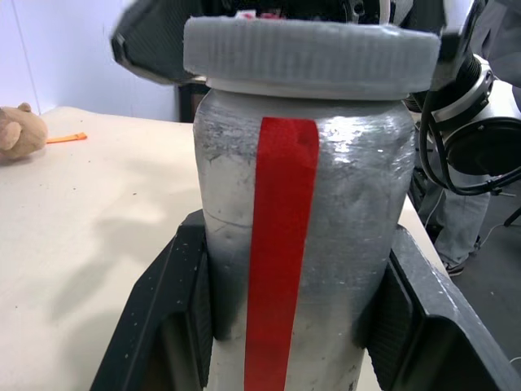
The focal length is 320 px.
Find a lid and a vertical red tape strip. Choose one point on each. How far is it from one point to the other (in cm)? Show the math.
Lid: pixel (353, 75), depth ≈ 5.4 cm
Vertical red tape strip: pixel (288, 142), depth ≈ 5.5 cm
Offset in the image plane ≈ 1.6 cm
Depth offset = 5.5 - 5.4 = 0.1 cm
Total distance = √(offset in the image plane² + depth offset²) = √(1.6² + 0.1²) = 1.6 cm
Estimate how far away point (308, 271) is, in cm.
6.0
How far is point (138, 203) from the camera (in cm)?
43.8
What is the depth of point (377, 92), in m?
0.056
